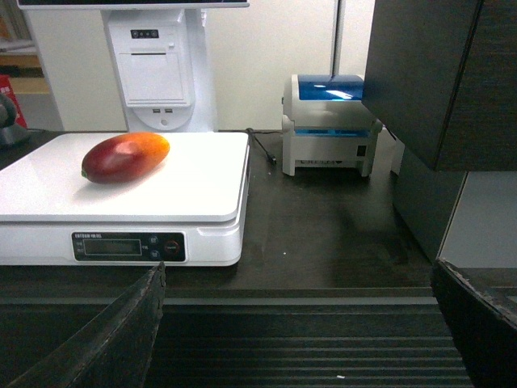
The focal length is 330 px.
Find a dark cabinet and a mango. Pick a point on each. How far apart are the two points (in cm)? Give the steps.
Dark cabinet: pixel (436, 90), depth ~ 28.0 cm
Mango: pixel (125, 158), depth ~ 40.3 cm
Difference in the image plane ~ 32.4 cm
Depth difference = 40.3 - 28.0 = 12.3 cm
Distance = sqrt(difference in the image plane**2 + depth difference**2) = sqrt(32.4**2 + 12.3**2) = 34.7 cm
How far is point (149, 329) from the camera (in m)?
0.090
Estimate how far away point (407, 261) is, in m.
0.430
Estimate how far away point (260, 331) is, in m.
0.409
